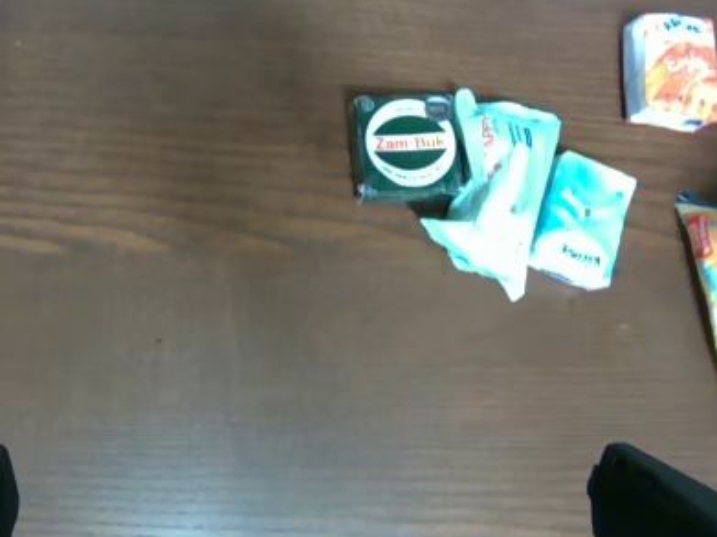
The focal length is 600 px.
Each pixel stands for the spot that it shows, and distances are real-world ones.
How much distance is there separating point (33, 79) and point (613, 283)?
0.394m

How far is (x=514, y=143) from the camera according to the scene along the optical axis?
14.46 inches

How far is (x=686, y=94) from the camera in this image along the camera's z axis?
0.406 metres

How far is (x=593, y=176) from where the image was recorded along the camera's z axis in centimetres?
38.3

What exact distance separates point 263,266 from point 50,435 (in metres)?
0.157

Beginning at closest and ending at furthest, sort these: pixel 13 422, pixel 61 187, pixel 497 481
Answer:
pixel 13 422
pixel 61 187
pixel 497 481

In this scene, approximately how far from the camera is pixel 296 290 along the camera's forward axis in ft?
1.197

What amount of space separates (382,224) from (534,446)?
0.546ft

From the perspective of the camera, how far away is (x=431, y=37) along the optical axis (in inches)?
16.18

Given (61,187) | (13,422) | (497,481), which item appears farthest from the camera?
(497,481)

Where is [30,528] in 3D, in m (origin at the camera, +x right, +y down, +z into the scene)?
(-0.183, 0.146, 0.313)

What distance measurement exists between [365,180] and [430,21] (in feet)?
0.443

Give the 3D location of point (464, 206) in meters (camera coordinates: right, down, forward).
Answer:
(0.063, -0.037, 0.367)

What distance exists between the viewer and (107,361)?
335 mm

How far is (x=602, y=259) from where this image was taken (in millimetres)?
373

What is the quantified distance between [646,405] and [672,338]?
0.049 m

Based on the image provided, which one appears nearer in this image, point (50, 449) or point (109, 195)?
point (50, 449)

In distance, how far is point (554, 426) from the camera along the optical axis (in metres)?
0.384

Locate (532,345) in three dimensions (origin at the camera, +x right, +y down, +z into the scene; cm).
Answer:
(10.9, 4.9, 38.9)

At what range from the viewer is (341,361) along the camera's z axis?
36.3 cm

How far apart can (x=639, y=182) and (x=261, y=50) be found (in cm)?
26.9

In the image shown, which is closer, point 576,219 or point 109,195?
point 109,195

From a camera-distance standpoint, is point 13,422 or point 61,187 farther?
point 61,187
